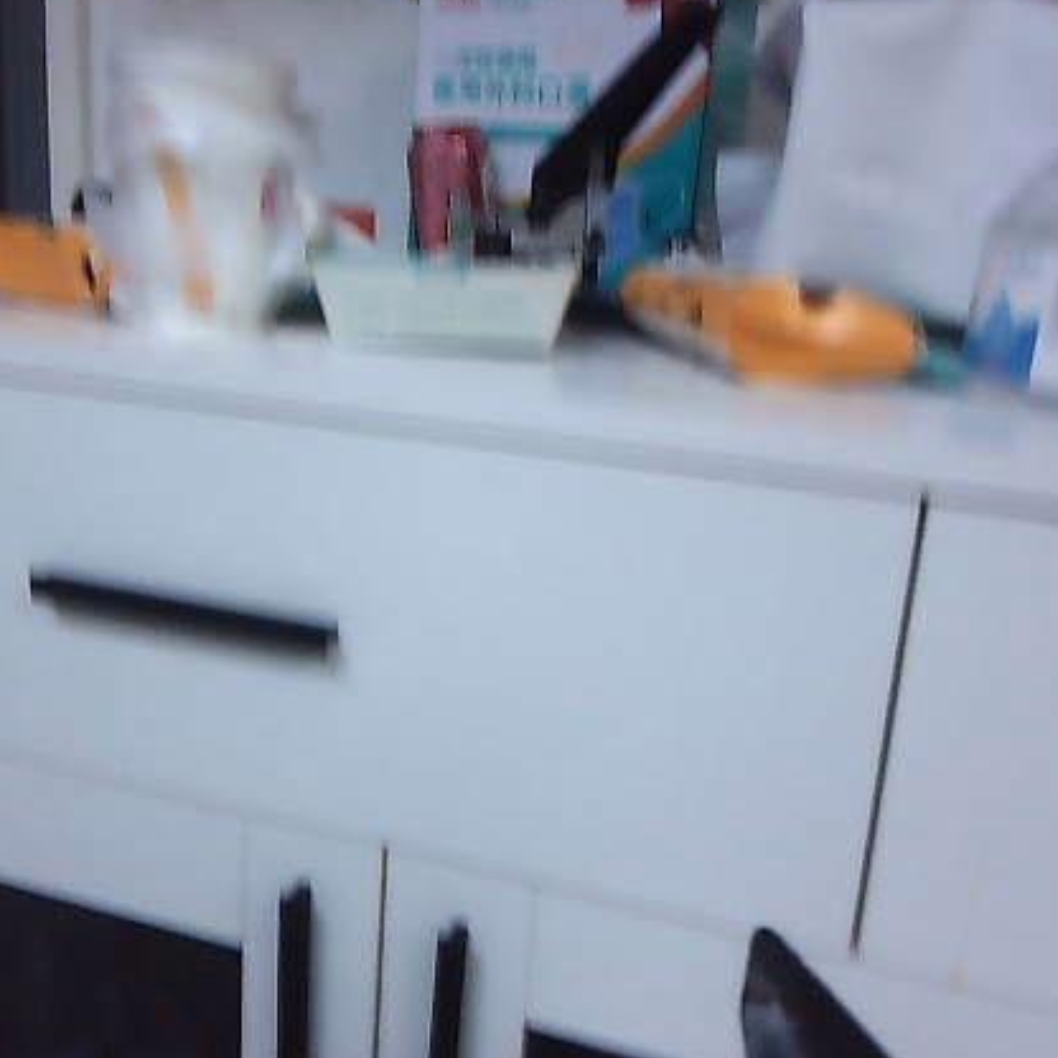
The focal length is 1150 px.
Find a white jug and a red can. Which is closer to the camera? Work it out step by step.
White jug: at (212, 214), depth ≈ 55.3 cm
Red can: at (448, 151), depth ≈ 87.5 cm
Comparison: 55.3 < 87.5
Answer: white jug
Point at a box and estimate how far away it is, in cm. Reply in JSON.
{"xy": [532, 21], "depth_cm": 88.6}
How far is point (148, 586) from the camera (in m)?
0.526
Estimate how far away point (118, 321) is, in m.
0.583
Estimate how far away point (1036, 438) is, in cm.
43.6
